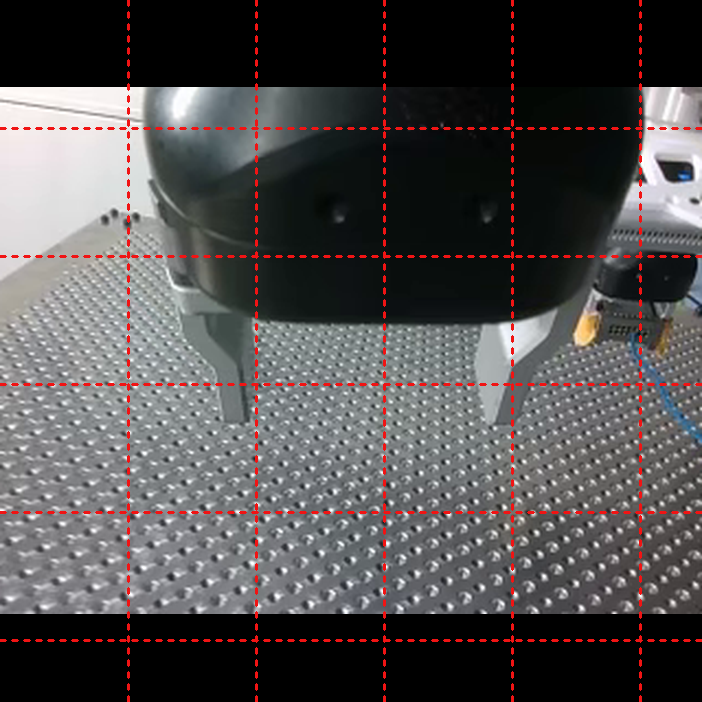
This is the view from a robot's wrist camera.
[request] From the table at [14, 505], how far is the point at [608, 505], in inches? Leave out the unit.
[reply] 16.2
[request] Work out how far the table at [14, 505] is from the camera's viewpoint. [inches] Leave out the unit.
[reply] 16.2
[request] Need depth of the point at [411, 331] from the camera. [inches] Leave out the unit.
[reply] 27.8
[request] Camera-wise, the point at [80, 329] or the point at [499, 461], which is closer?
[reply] point at [499, 461]
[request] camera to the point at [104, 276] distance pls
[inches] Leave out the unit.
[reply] 28.2
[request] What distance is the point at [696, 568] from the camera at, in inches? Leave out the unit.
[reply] 17.7
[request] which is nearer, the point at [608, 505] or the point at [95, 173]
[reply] point at [608, 505]
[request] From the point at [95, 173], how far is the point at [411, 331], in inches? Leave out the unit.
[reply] 38.7
